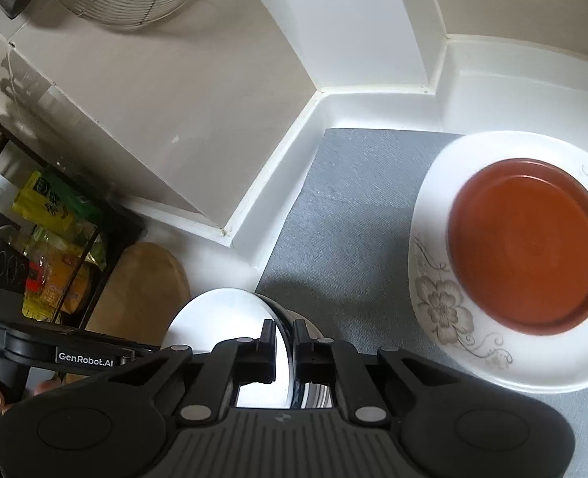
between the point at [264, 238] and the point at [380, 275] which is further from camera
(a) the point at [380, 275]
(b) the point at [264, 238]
b
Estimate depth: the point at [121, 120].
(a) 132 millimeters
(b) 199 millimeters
b
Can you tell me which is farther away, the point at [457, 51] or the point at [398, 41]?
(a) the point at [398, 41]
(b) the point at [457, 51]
b
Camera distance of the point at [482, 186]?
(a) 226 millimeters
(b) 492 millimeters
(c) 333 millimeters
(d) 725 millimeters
a
